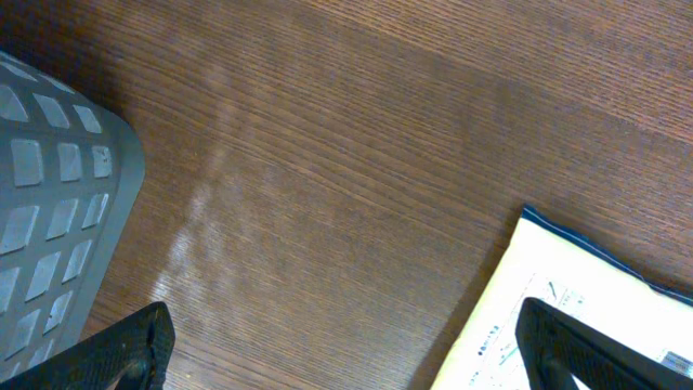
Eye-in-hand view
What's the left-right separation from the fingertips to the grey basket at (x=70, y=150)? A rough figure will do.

5in left

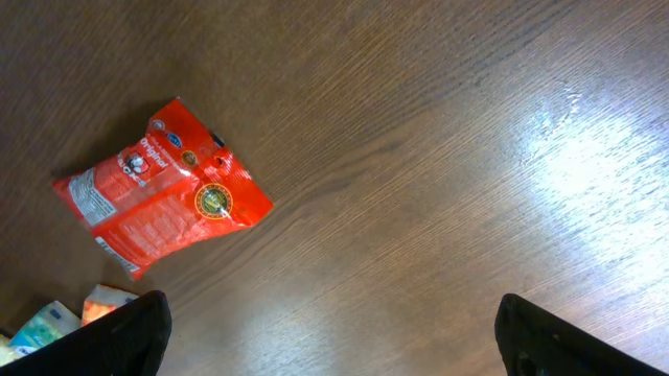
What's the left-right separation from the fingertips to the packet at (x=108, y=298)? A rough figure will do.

9in left

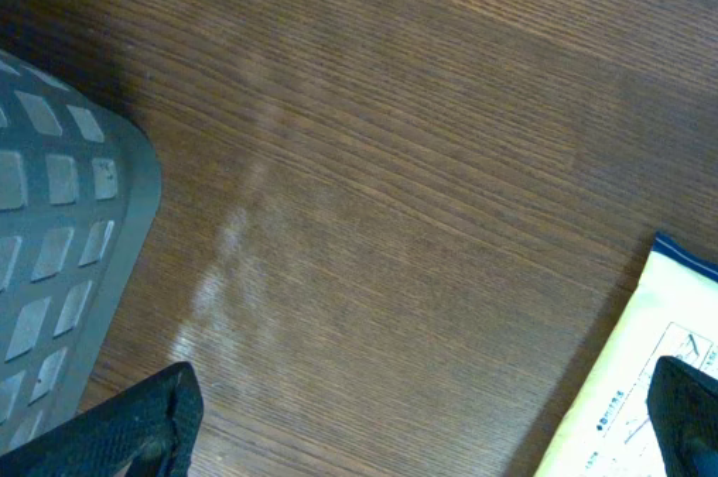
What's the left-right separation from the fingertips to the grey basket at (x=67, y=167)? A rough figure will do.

6in left

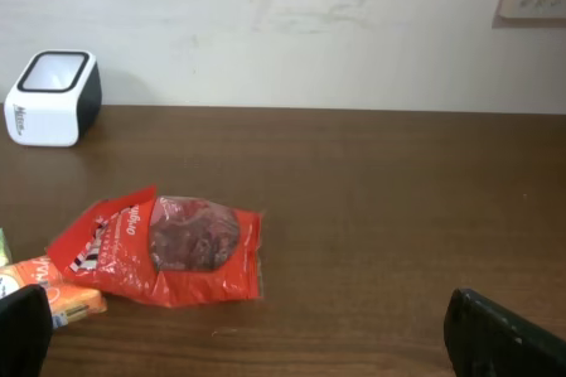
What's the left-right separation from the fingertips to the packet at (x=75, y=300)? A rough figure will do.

5in left

